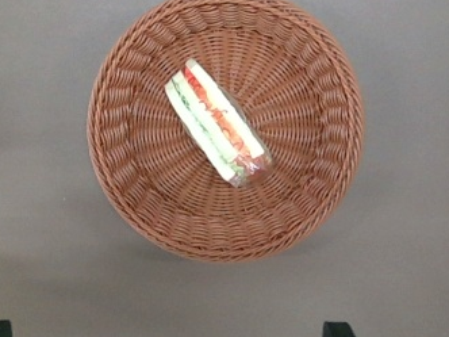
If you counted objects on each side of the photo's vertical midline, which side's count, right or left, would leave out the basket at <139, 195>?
Right.
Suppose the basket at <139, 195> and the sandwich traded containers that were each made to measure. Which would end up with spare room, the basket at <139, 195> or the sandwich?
The sandwich.
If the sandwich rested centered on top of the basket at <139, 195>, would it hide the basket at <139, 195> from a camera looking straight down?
No.
